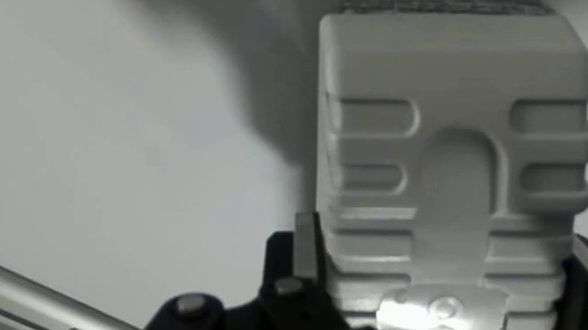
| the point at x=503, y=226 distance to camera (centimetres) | 13.8 |
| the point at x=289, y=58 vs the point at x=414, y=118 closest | point at x=414, y=118 |
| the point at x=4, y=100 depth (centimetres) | 20.1 |
